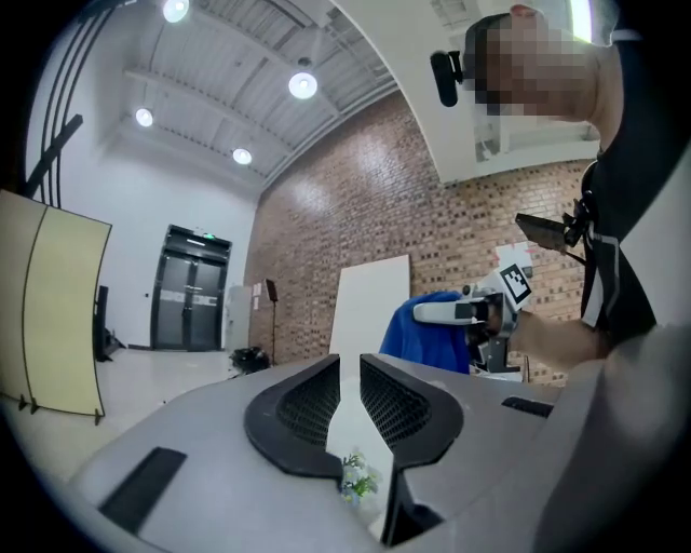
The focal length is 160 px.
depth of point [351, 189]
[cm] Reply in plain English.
In this image, the depth of point [351, 189] is roughly 243.0 cm.
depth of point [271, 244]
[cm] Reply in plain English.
In this image, the depth of point [271, 244] is roughly 371.2 cm.
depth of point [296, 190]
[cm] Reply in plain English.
In this image, the depth of point [296, 190] is roughly 355.5 cm.
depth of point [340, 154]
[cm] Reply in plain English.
In this image, the depth of point [340, 154] is roughly 282.8 cm.
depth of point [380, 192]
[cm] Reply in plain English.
In this image, the depth of point [380, 192] is roughly 207.8 cm.
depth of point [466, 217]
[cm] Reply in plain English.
In this image, the depth of point [466, 217] is roughly 137.6 cm.
